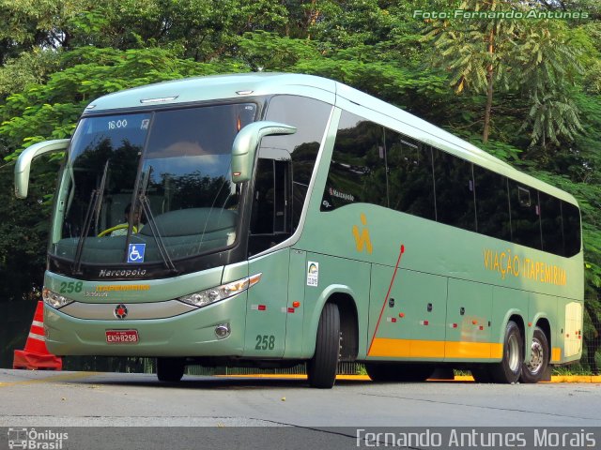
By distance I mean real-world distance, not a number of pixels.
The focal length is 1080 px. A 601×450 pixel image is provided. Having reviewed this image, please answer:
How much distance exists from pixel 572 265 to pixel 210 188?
12083 millimetres

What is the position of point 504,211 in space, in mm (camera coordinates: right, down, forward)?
(3436, -229, 18141)

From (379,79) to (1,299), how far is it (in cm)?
1566

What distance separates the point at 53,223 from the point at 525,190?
9.78 m

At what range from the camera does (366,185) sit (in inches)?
530

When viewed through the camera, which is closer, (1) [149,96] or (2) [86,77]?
(1) [149,96]

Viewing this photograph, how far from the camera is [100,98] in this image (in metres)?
12.9

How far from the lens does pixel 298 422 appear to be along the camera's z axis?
8.35 m

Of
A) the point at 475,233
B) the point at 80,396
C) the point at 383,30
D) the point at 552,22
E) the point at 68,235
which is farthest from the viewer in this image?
the point at 383,30

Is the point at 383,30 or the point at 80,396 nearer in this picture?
the point at 80,396

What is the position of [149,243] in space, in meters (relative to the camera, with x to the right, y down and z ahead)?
(-1.60, 0.19, 11.46)

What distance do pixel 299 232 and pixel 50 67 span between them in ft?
66.6

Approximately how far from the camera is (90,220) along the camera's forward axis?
1198cm

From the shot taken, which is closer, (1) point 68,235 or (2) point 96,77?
(1) point 68,235

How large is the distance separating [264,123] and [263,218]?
105 centimetres

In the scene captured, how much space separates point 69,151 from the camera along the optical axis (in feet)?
41.3

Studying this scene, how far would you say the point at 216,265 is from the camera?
441 inches

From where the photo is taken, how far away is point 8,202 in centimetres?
3186

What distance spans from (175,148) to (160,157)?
0.62 ft

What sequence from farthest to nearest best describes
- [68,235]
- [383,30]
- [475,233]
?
[383,30] → [475,233] → [68,235]

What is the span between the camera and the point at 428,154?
1548 cm

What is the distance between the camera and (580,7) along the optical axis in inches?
1353

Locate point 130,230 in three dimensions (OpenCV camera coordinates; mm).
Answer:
(-1824, 56, 11602)
